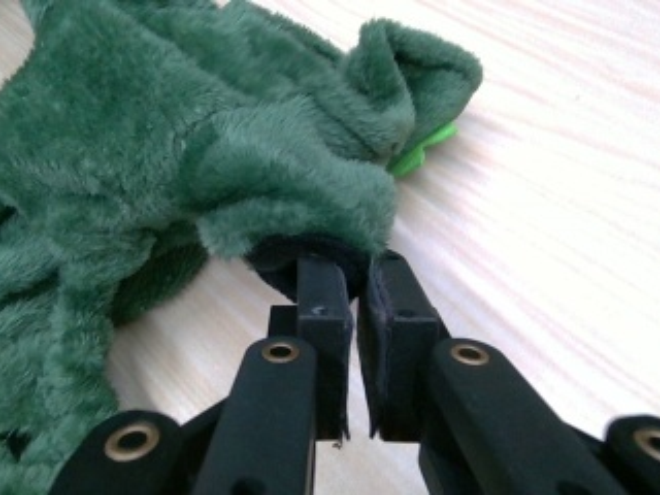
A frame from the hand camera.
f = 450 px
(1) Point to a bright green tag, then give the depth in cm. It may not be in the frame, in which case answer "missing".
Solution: column 411, row 161, 19.9 centimeters
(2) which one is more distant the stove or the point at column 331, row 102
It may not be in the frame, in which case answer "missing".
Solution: missing
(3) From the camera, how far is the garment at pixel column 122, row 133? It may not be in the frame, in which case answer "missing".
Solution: approx. 12.9 centimeters
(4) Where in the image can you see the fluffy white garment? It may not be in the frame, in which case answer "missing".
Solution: missing
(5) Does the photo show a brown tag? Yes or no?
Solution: no
